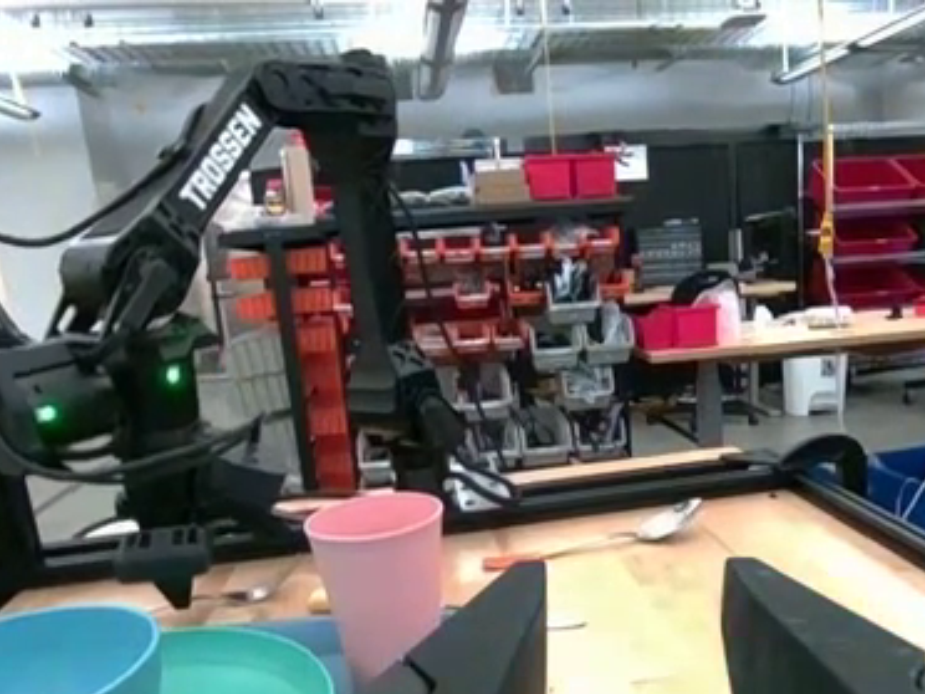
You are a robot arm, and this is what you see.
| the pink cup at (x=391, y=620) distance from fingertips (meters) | 0.38 |
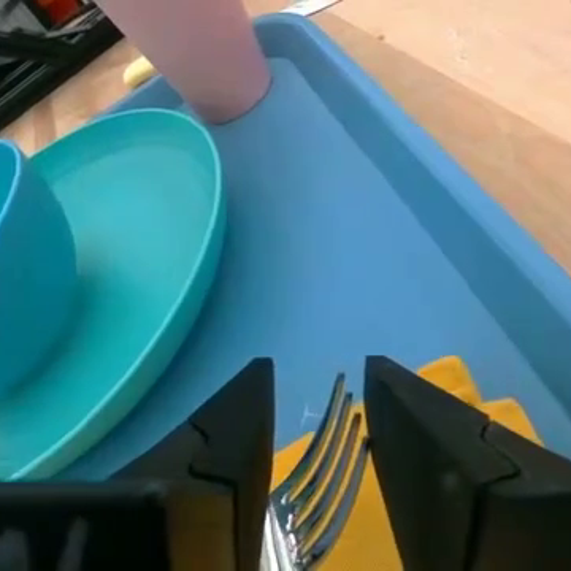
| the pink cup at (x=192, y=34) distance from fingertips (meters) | 0.24 |
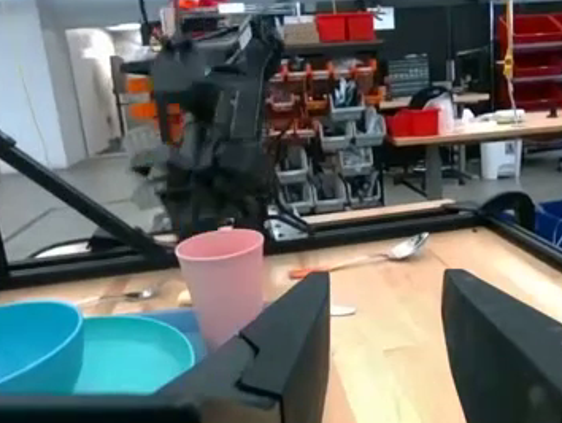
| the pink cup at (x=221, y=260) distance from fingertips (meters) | 0.36 |
